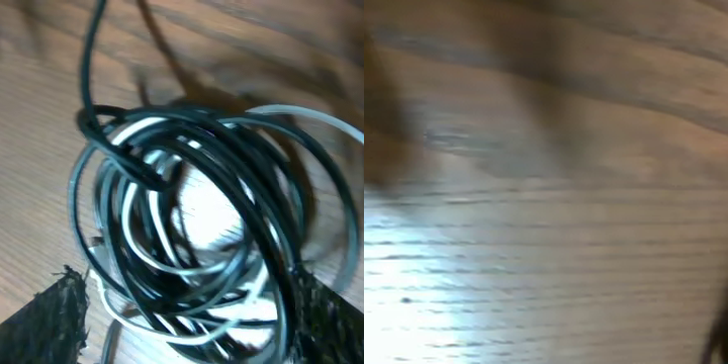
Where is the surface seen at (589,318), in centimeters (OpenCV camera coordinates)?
(1.2, 3.8, 14.8)

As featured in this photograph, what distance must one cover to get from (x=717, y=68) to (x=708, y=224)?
0.141 feet

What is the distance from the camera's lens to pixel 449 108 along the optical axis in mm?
114

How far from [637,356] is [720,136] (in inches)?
2.74

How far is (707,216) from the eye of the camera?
0.149m

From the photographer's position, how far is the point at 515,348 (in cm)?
14.3

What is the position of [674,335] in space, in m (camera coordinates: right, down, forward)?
(0.039, 0.047, 0.162)

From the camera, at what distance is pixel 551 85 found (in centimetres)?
12.0

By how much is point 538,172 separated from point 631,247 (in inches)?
1.41

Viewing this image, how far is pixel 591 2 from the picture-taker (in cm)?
11.7

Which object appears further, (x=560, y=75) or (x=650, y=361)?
(x=650, y=361)

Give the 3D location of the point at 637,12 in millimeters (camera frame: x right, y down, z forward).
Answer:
(20, -37, 121)

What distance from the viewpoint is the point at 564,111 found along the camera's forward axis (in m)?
0.124

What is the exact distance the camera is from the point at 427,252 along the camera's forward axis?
0.125 metres

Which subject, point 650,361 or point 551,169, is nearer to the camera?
point 551,169

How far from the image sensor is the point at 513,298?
13.7 centimetres

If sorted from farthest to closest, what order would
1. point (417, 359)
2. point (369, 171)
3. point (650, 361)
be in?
point (650, 361) → point (417, 359) → point (369, 171)

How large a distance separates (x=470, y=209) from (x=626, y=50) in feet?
0.166

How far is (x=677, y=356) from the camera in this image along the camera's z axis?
6.54 inches

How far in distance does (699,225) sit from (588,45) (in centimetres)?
6.1

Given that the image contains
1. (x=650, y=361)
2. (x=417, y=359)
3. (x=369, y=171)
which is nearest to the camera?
(x=369, y=171)
